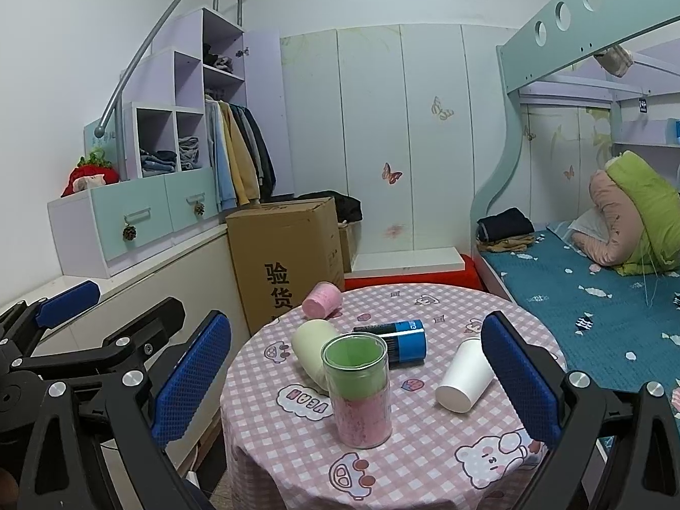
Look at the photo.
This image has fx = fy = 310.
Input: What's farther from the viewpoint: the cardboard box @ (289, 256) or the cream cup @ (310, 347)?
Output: cardboard box
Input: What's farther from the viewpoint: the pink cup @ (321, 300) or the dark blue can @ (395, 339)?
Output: pink cup
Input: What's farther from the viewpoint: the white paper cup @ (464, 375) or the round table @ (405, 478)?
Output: white paper cup
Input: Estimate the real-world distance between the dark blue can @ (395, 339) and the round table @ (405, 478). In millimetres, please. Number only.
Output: 215
